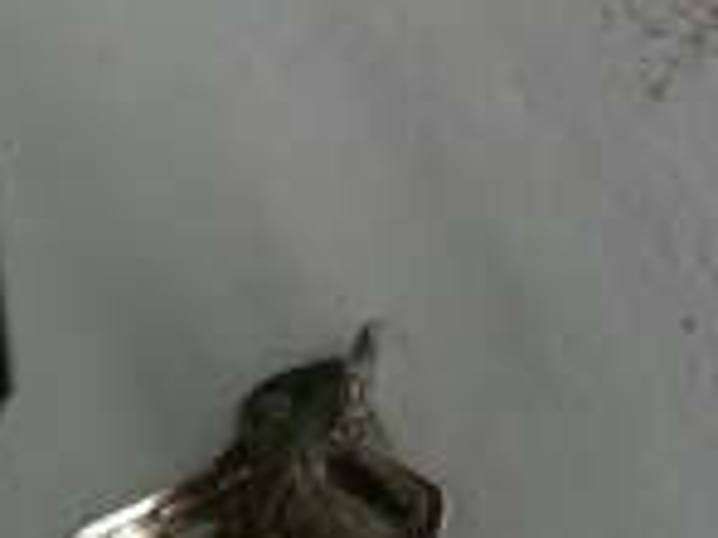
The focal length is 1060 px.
Relative to the camera, pixel (99, 288) sits at a depth of 16 centimetres.
From where the picture was taken, pixel (191, 65) is about 17 centimetres away.
The camera sees pixel (608, 438) at a depth of 17 centimetres.
The scene depth at pixel (705, 264) is 17 centimetres.
